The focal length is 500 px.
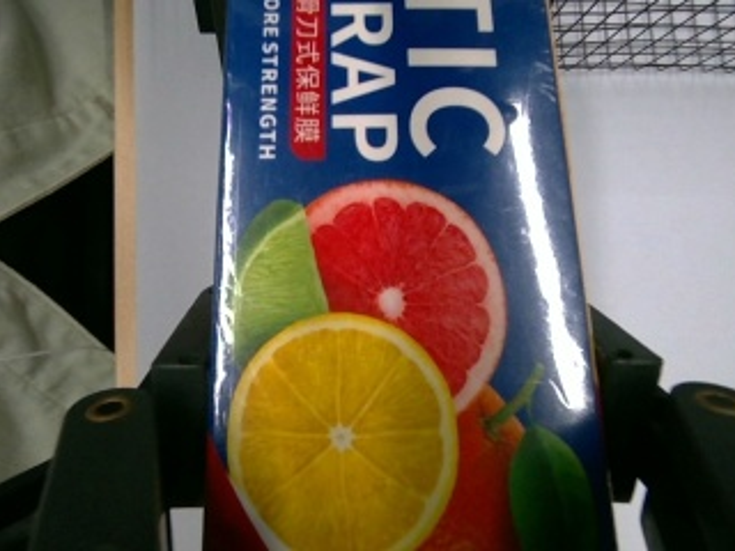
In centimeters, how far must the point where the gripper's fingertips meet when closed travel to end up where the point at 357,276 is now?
5.1

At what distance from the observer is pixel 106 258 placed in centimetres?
27.3

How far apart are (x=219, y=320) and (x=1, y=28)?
1.099ft

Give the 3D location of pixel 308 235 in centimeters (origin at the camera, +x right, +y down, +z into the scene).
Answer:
(-0.7, -0.5, 6.3)

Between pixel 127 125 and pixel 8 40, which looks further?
pixel 8 40

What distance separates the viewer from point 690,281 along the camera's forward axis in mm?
283

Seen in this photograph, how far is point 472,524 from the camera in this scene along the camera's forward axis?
58 mm

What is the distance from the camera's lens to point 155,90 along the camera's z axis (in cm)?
25.5

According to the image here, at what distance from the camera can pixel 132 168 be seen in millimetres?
255

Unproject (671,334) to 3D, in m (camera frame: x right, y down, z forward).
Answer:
(0.165, 0.032, 0.280)

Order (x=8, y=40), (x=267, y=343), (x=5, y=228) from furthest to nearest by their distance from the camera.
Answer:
(x=8, y=40)
(x=5, y=228)
(x=267, y=343)

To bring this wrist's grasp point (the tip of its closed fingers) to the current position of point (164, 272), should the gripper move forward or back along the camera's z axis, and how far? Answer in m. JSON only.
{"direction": "forward", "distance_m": 0.139}

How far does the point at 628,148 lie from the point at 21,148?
330 millimetres

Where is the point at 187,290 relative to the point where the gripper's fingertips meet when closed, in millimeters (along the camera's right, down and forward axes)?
(-95, 1, 139)

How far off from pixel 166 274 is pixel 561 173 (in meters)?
0.23

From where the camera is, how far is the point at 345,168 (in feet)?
0.21

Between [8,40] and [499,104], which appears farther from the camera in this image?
[8,40]

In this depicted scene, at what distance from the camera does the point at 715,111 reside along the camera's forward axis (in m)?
0.29

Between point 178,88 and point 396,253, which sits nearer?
point 396,253

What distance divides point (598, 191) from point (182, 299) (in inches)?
9.04

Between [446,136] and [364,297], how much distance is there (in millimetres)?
25

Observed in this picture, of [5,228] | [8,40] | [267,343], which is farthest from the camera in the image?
[8,40]

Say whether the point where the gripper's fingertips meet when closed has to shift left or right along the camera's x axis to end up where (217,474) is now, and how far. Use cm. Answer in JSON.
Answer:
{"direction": "left", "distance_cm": 2.0}

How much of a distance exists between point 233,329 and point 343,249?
0.055 feet

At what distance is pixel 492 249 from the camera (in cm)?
6.4

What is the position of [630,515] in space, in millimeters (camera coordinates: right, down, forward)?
(138, 126, 269)

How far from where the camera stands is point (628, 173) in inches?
11.10
